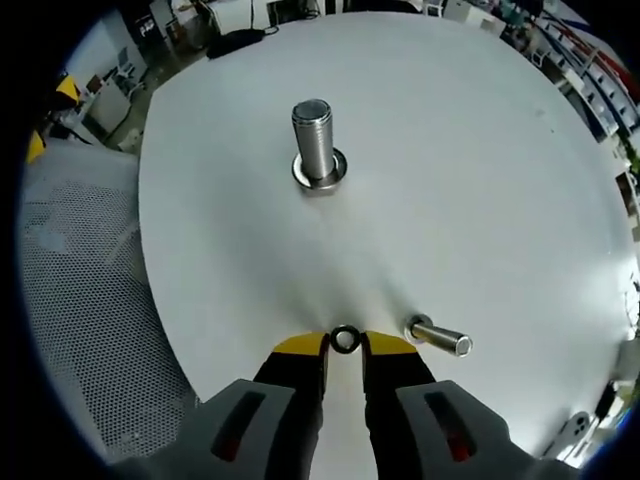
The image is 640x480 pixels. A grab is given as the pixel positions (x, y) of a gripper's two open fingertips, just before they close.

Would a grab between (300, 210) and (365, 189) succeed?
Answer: No

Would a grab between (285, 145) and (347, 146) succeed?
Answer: Yes

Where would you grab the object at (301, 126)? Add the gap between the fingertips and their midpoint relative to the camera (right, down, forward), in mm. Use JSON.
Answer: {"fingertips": [[280, 154], [351, 144]], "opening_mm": 43, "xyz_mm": [-11, -54, 116]}

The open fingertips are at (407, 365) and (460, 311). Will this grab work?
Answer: Yes

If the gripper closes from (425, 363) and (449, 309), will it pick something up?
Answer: Yes

